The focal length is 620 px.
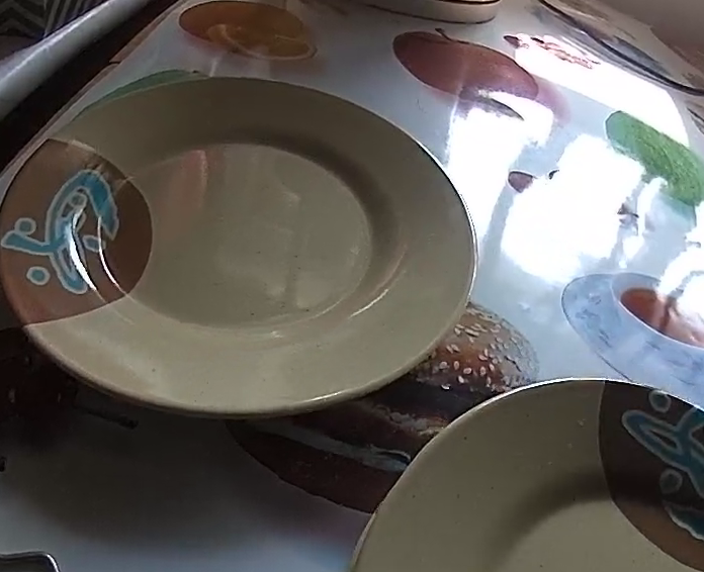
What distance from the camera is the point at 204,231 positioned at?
19.1cm

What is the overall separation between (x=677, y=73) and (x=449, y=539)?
0.486 metres

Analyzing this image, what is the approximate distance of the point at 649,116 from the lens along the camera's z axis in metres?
0.361

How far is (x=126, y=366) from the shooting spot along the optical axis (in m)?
0.145

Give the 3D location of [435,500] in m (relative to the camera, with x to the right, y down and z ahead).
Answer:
(0.018, 0.045, 0.125)

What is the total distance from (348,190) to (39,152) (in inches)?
4.18

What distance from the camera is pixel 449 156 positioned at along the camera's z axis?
0.858 feet

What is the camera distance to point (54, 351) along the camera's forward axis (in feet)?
0.460

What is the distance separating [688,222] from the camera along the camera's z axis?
0.284m

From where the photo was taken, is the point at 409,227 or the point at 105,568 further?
the point at 409,227

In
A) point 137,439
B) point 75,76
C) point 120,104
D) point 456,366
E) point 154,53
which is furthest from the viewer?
point 75,76

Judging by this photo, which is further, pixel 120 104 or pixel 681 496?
pixel 120 104

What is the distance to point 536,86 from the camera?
0.336 m

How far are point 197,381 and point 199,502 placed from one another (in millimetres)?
30

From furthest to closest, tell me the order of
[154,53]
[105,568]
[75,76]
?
[75,76], [154,53], [105,568]

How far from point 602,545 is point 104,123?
20.6cm

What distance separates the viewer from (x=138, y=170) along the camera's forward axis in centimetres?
20.3

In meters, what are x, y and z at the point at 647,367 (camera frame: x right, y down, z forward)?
(0.106, 0.025, 0.206)

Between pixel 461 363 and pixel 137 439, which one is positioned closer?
pixel 137 439

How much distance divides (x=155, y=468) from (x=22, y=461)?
0.119 feet

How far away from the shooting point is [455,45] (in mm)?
346

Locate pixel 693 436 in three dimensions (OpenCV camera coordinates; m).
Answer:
(0.093, 0.037, 0.149)

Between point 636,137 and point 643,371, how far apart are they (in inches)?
7.23
